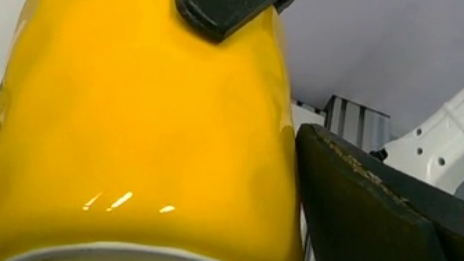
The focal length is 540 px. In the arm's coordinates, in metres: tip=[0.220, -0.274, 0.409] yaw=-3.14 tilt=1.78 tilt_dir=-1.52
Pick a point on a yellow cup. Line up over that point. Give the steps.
Yellow cup: at (132, 225)
Spot straight below the gripper: (138, 133)
Gap right in the picture ≈ -0.003 m
Gap up in the picture ≈ -0.046 m
Picture right, in the arm's axes = (cos(yaw), sin(yaw)) = (cos(-3.14), sin(-3.14)) = (-1.000, -0.002)
Picture up, in the arm's axes = (-sin(yaw), cos(yaw)) = (0.002, -1.000)
Move = gap right × picture right + gap up × picture up = -0.003 × (-1.000, -0.002) + (-0.046) × (0.002, -1.000) = (0.003, 0.046) m
Target = tip + move = (0.220, -0.274) + (0.003, 0.046) = (0.223, -0.228) m
Length of the move = √(0.003² + 0.046²) = 0.046 m
Lined up before the move (within 0.02 m)? 0.046 ≥ 0.02, so no
